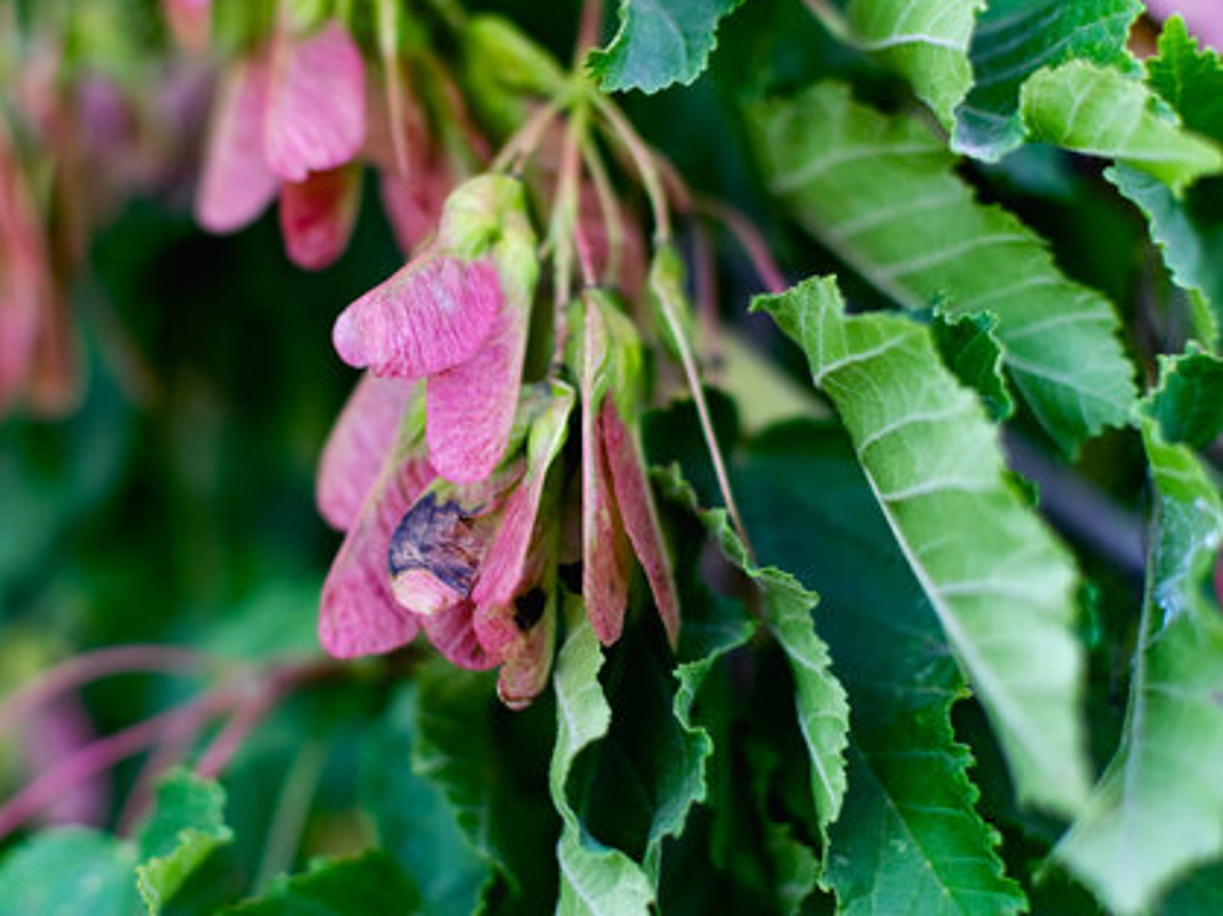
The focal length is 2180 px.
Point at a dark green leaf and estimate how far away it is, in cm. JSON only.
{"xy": [958, 531], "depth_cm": 15.0}
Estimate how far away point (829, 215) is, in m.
0.190
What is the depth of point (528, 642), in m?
0.161
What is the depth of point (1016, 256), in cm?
17.5
